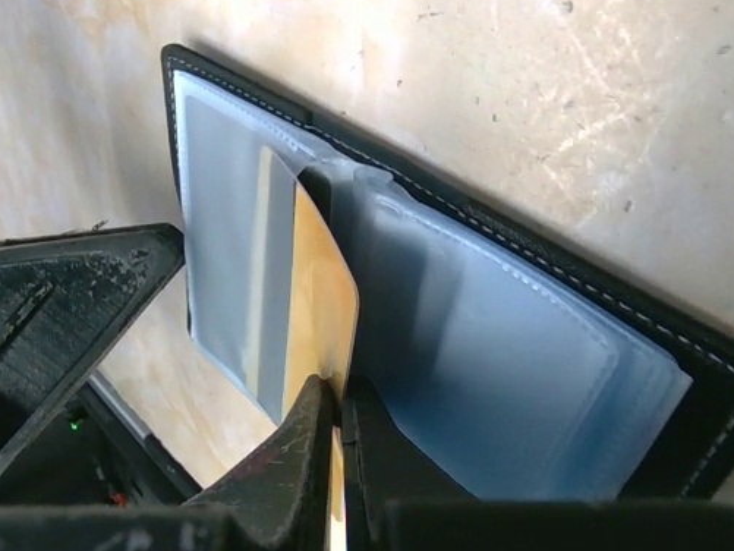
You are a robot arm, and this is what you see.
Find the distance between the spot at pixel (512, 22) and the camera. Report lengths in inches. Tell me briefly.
The spot at pixel (512, 22) sits 4.0in from the camera.
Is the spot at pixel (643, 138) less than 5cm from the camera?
no
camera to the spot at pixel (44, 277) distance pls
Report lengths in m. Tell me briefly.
The spot at pixel (44, 277) appears at a camera distance of 0.176m.
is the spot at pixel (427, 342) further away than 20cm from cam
no
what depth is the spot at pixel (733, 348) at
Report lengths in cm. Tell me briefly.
Relative to the camera, the spot at pixel (733, 348) sits at a depth of 8.8cm.
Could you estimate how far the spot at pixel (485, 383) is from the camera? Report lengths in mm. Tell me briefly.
In this image, the depth of the spot at pixel (485, 383) is roughly 118mm.
